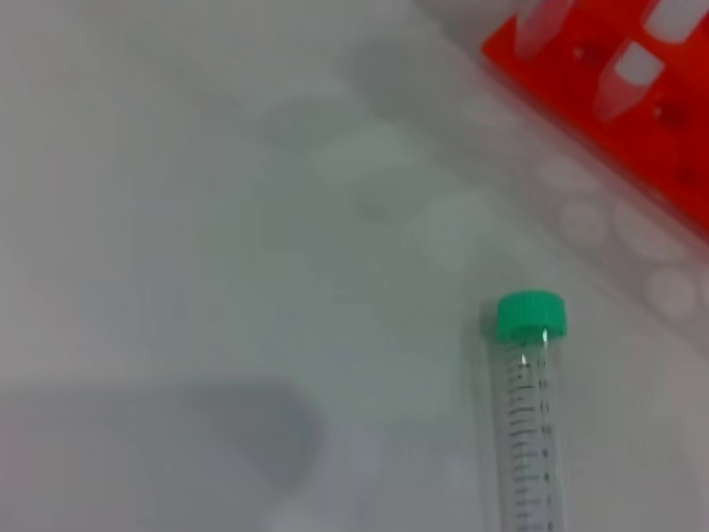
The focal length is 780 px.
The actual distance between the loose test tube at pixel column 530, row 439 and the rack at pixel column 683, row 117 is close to 13.6cm.
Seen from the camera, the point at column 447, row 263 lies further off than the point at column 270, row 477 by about 3.4cm.
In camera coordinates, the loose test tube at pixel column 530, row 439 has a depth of 22.0cm.
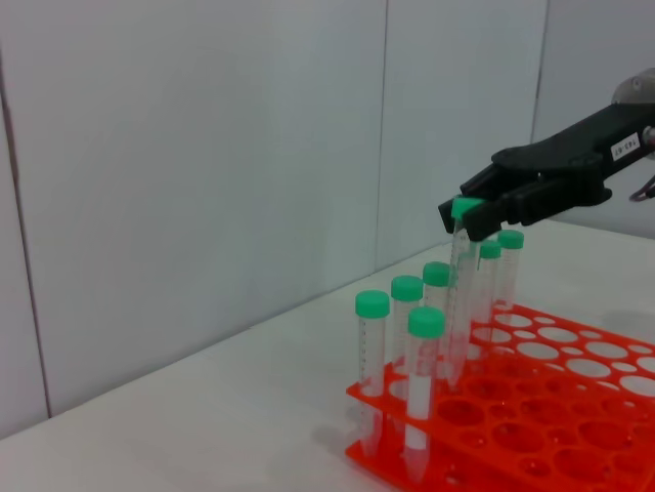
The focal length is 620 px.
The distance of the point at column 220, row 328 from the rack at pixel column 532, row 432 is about 30.3cm.
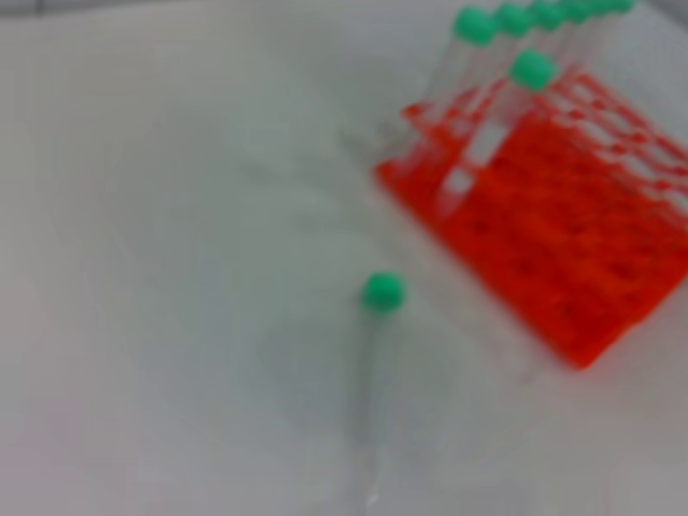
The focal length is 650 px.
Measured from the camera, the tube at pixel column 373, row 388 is 30.8cm away.
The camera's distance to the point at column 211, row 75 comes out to 41.7cm.
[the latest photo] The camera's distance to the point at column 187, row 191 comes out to 34.5cm.
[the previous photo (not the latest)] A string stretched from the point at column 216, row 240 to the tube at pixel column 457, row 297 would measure 22.8cm.
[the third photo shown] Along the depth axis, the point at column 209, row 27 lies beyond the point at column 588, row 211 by 7.3cm.
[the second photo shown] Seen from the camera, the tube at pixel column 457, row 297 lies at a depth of 41.2cm.
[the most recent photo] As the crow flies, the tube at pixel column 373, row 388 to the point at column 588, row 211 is 17.0cm.
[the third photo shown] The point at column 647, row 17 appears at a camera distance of 81.7cm.
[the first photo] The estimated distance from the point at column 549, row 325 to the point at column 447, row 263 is 4.1cm.
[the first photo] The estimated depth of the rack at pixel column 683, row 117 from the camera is 28.0cm.
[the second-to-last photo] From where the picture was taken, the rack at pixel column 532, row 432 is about 36.5cm away.
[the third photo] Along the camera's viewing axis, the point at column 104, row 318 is 28.0cm out.
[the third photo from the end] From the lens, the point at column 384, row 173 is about 26.3cm away.
